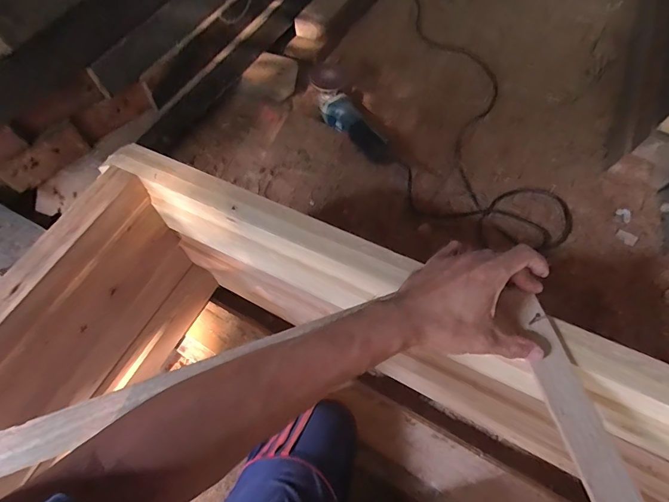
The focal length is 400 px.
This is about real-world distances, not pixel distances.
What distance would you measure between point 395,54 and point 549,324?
38.90 inches

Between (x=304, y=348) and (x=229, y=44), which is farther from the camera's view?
(x=229, y=44)

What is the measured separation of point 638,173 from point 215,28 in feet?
3.318

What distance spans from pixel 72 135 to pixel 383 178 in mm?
640

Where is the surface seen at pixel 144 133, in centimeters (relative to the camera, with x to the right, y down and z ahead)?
(-41.0, -25.4, 86.2)

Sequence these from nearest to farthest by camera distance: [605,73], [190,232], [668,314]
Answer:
[190,232]
[668,314]
[605,73]

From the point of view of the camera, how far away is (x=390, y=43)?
3.793ft

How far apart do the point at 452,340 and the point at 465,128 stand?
2.643ft

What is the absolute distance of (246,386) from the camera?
288mm

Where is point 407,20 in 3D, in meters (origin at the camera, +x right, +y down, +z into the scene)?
(0.220, -0.699, 1.206)

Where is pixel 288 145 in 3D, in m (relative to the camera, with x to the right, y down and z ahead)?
(-0.114, -0.259, 0.979)

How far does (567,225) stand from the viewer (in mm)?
858

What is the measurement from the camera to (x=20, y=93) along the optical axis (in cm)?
64.6

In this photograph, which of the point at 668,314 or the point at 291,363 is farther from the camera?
the point at 668,314

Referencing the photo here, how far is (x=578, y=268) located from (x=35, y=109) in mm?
1061

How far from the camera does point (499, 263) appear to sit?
34.0 cm

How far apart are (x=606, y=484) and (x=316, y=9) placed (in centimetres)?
123.0

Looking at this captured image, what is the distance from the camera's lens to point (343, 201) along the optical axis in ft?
2.981

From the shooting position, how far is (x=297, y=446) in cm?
52.5

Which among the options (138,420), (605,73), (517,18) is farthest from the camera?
(517,18)

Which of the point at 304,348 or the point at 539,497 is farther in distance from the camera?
the point at 539,497

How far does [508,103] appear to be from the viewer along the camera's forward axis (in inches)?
40.79

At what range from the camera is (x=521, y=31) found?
1.175 metres
